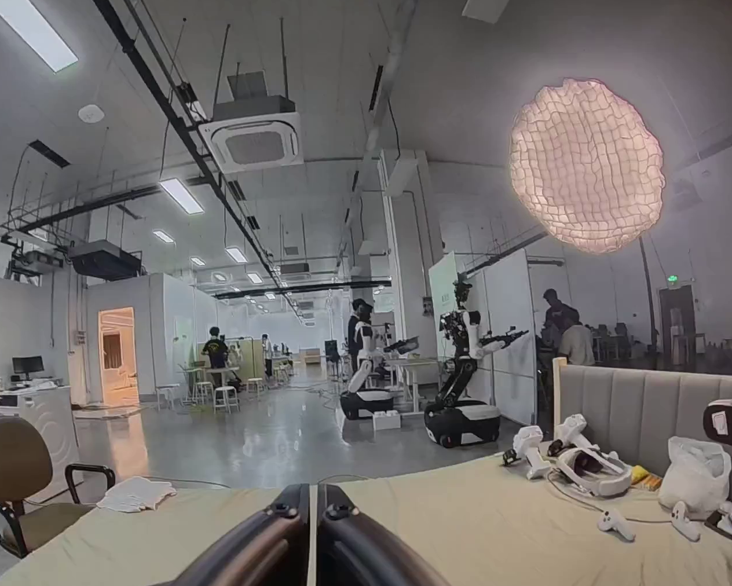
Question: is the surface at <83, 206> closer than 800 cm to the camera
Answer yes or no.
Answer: yes

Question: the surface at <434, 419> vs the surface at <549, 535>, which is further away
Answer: the surface at <434, 419>

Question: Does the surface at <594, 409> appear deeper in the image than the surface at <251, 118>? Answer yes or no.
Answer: no

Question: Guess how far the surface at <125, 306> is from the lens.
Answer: roughly 601 cm

